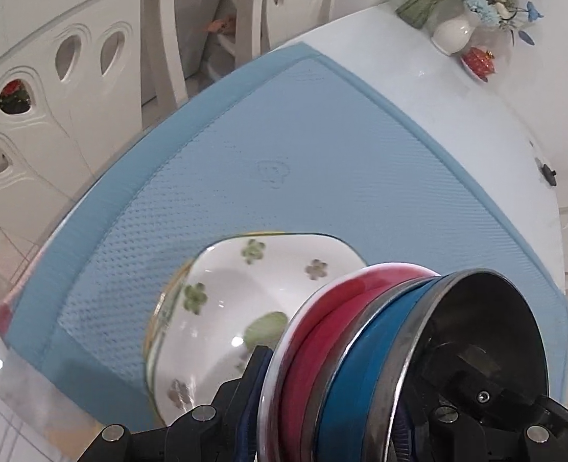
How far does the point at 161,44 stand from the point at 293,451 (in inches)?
16.62

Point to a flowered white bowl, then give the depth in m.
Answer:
(227, 311), 0.197 m

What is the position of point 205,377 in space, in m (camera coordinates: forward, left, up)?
(0.173, 0.051, -0.087)

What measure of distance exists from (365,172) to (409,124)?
0.493 feet

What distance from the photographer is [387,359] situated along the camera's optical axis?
0.237 ft

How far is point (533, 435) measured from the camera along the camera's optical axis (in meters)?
0.047

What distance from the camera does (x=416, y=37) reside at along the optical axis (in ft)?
2.180

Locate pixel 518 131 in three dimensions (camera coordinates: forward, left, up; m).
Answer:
(0.722, -0.688, 0.333)

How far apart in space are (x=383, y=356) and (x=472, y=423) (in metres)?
0.032

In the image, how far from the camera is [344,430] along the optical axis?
0.225 ft

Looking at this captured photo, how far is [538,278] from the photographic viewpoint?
16.40 inches

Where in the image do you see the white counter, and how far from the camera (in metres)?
(493, 101), 0.719 metres

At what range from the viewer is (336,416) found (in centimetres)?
7.4

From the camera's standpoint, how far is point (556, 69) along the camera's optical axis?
582 mm

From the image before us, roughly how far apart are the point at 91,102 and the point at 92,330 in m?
0.245

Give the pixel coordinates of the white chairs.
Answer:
[48, 81]

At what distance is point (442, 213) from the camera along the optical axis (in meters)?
0.362

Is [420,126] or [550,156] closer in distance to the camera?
[420,126]

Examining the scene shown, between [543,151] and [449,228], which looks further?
[543,151]

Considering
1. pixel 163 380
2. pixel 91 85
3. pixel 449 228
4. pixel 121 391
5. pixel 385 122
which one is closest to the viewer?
pixel 163 380
